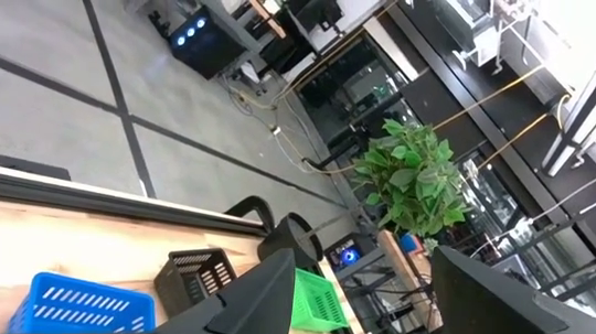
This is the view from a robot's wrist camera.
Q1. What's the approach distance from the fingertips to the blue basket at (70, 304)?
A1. 7.1 inches

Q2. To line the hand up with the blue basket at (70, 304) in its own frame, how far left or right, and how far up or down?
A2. 10.0 inches to the left, 5.8 inches down

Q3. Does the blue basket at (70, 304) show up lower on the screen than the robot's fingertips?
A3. yes

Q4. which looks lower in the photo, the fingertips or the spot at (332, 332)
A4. the spot at (332, 332)

